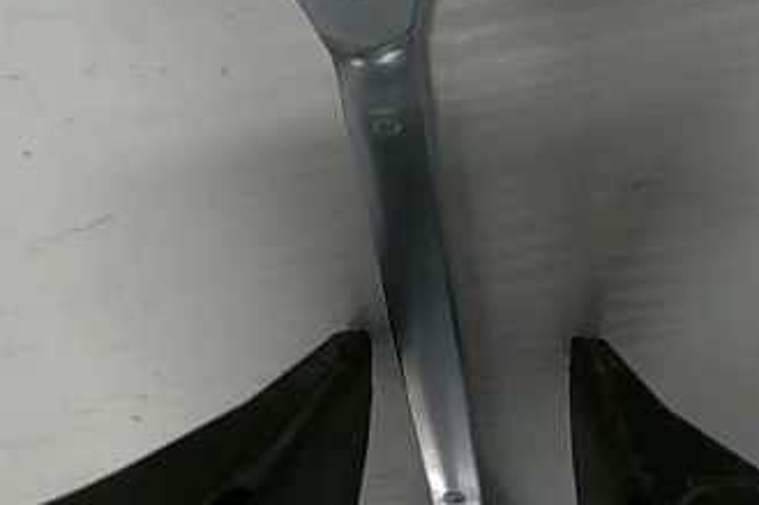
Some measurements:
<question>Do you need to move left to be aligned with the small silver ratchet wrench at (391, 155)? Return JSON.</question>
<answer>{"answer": true}</answer>
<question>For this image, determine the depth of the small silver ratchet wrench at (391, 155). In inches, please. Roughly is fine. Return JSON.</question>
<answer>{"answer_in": 5}</answer>
